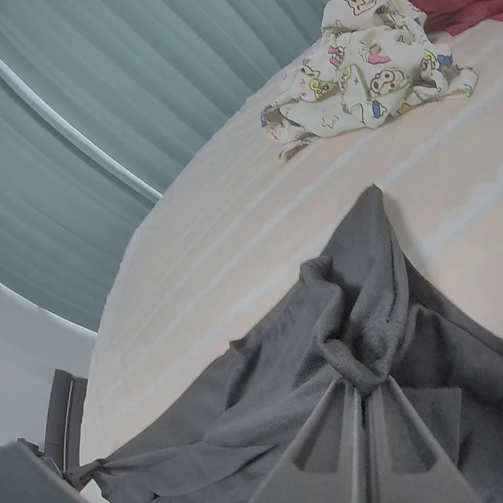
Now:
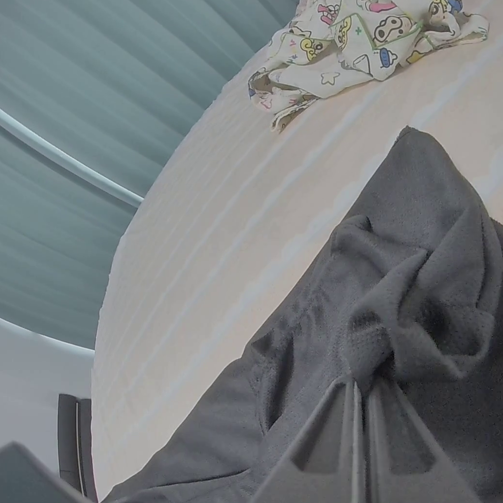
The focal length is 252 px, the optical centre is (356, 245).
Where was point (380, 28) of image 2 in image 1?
[375, 80]
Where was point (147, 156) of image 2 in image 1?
[167, 153]
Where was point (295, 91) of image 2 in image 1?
[300, 128]
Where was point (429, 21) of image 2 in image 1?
[420, 75]
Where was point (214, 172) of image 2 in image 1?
[226, 188]
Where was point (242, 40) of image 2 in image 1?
[269, 53]
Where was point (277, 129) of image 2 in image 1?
[283, 160]
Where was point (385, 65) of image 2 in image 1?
[376, 116]
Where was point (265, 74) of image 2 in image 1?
[277, 107]
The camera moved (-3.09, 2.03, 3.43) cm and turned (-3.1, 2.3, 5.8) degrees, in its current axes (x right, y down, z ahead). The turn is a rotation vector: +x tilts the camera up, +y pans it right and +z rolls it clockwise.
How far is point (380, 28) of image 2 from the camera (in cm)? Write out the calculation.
Same point in image 1: (375, 80)
Lens distortion: too large to triangulate
Depth by eye: about 19.9 cm
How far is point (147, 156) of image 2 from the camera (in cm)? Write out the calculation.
Same point in image 1: (167, 153)
Lens distortion: too large to triangulate
Depth by eye: about 109.6 cm
